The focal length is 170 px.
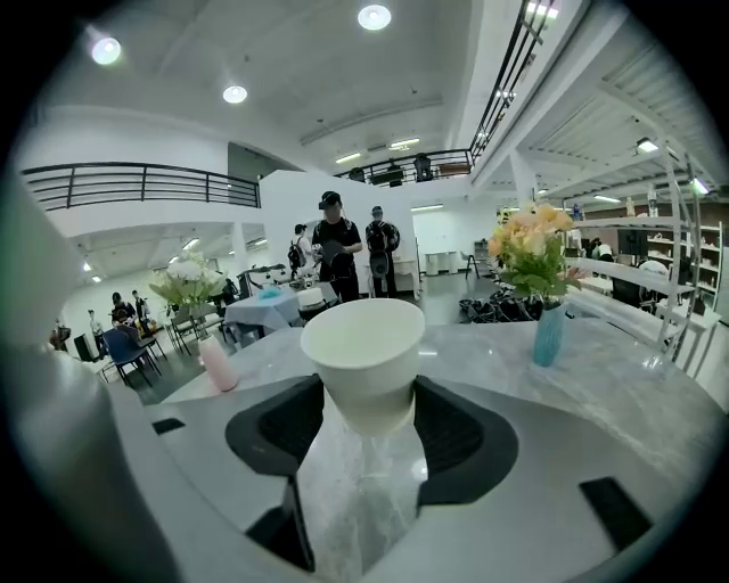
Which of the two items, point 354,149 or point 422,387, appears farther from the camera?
point 354,149

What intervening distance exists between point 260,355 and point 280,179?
4775mm

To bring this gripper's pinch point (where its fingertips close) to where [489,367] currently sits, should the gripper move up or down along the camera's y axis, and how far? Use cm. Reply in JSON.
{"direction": "down", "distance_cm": 8.8}

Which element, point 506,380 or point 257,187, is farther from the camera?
point 257,187

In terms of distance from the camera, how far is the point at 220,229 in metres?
3.273

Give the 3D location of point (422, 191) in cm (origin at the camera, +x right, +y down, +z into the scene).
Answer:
(141.5, -280.2, 414.3)

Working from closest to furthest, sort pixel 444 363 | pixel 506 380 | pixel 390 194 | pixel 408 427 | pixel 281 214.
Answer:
pixel 408 427
pixel 506 380
pixel 444 363
pixel 390 194
pixel 281 214

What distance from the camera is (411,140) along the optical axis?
13.570ft

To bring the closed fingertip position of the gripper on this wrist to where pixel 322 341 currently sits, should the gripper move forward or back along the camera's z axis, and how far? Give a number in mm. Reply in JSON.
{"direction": "back", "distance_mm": 26}

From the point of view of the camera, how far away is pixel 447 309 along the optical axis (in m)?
2.550

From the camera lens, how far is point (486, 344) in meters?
0.355

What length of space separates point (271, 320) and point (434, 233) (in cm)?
496.1

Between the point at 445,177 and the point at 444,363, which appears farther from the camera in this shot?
the point at 445,177

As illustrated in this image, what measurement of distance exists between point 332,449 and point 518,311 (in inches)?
96.99

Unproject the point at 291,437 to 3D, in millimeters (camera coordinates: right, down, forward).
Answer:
(-34, 62, 58)

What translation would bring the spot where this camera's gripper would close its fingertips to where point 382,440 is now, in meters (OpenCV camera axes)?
(0.024, 0.142, 0.084)

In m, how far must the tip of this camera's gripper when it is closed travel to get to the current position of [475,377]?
0.277

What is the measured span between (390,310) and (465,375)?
0.943 ft

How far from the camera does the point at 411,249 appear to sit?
3289mm

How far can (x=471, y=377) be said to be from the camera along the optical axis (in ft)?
0.894

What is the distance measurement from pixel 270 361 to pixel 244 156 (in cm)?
596.8

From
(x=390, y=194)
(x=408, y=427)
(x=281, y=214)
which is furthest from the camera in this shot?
(x=281, y=214)

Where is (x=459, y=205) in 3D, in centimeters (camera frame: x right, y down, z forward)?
(262.9, -262.9, 437.0)

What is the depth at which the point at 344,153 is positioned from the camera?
15.252 ft

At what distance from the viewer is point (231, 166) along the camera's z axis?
3.100m

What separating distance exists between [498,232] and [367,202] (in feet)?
11.610

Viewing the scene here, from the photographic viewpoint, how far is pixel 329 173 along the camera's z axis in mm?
4975
